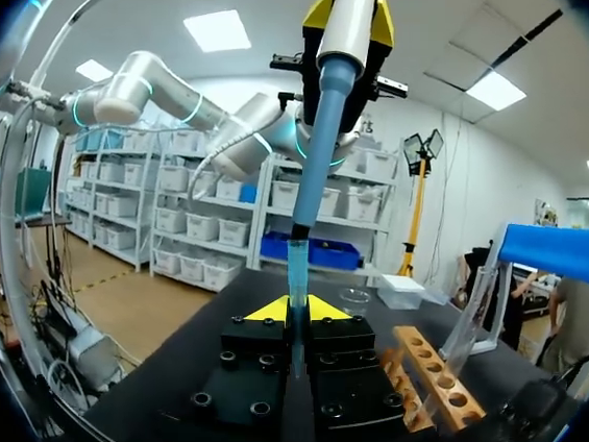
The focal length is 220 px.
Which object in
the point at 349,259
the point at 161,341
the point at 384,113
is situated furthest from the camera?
the point at 384,113

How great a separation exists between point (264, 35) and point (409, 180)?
7.286 ft

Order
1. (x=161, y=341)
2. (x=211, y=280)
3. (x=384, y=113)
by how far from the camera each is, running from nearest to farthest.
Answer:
(x=161, y=341), (x=211, y=280), (x=384, y=113)

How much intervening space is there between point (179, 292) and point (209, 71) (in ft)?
8.956

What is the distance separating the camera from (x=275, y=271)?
2.149 metres

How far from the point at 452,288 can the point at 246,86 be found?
3.683 m

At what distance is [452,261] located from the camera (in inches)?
88.76

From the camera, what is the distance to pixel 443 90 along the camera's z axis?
5.786 ft

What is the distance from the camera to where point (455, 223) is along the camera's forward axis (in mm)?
2242

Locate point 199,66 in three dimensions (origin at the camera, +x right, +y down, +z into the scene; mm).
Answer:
(-1254, -2009, 2151)

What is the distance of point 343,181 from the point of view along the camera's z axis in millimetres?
2211

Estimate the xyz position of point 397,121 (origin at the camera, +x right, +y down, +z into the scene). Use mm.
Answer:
(1236, -1196, 2244)

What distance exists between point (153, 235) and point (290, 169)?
5.351 feet

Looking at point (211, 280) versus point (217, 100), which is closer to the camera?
point (211, 280)

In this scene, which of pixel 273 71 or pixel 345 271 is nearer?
pixel 345 271

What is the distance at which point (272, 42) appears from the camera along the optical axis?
1.702 m

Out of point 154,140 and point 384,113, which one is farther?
point 384,113

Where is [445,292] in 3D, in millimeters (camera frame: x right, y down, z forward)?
(1960, 941, 2263)

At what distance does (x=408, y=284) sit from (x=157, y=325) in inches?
64.08

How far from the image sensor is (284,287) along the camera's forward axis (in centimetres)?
62.6

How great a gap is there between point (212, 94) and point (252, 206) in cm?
179.4

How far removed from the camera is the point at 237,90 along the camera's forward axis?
7.849ft

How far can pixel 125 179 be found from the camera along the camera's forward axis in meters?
1.991
